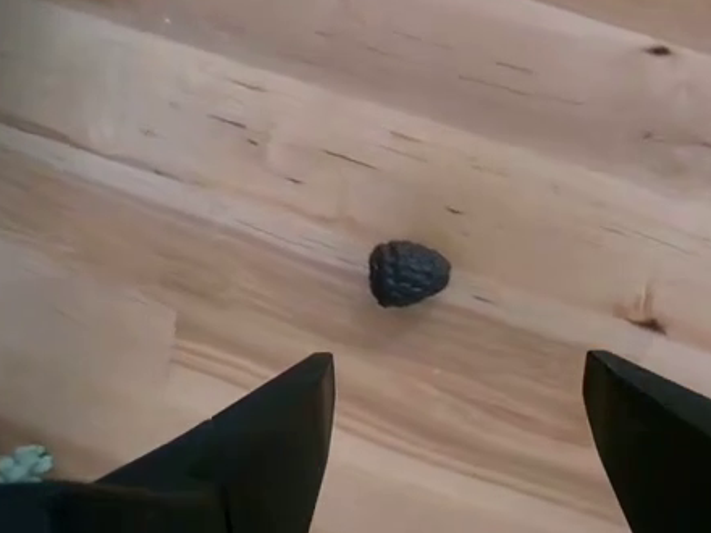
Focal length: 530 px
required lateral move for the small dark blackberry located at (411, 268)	Left.
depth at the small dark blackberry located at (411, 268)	17.0 cm.
